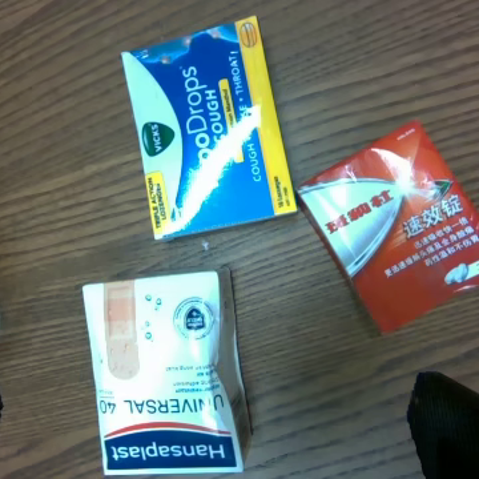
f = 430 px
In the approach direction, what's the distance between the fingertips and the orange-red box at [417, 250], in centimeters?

12.1 centimeters

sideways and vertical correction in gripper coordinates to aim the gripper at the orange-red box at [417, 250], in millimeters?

Right by 108 millimeters and down by 24 millimeters

